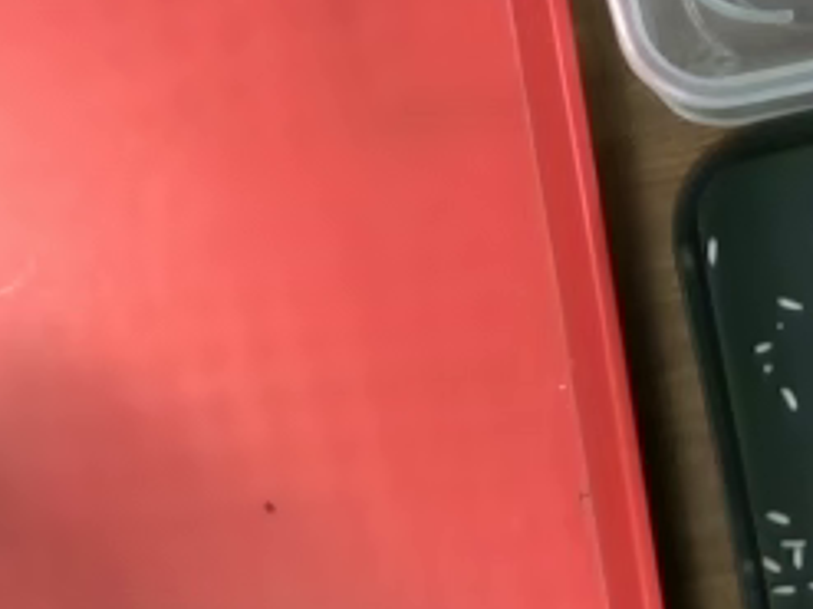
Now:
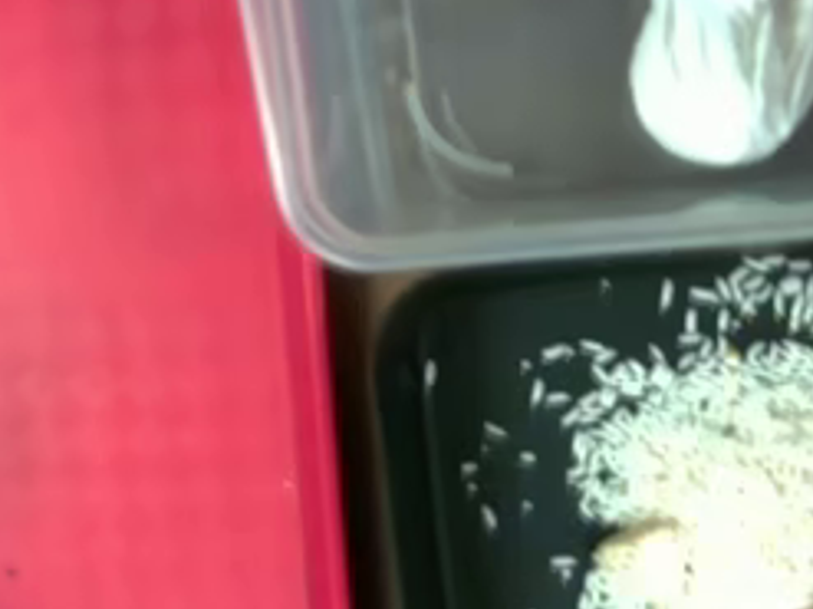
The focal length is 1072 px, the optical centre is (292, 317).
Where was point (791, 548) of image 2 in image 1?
out of view
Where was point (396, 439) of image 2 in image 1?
[682, 324]
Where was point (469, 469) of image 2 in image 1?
[763, 349]
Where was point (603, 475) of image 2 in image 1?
out of view
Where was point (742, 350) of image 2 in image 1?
out of view
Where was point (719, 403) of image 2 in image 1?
out of view
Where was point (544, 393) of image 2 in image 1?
out of view
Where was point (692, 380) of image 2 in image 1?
out of view
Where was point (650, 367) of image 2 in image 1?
out of view
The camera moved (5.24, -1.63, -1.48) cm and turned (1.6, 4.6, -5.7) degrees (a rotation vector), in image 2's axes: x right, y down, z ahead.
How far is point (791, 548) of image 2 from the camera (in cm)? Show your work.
Same point in image 1: out of view, so can't triangulate
Depth ≈ 29.7 cm
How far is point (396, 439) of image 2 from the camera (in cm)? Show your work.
Same point in image 1: (682, 324)
Lens distortion: small
With the camera's turn undone = (682, 324) rotated by (-1.6, -4.6, 5.7) degrees = (584, 387)
Parallax in x = 584 − 396 = 188 px
Pixels from centre = 584 − 292 = 292 px
Depth = (focal length × move right − pixels from centre × move ahead) / parallax = (1072 × 5.24 − 292 × (-1.48)) / 188 = (5617.28 − (-432.16)) / 188 = 6049.44 / 188 = 32.2 cm
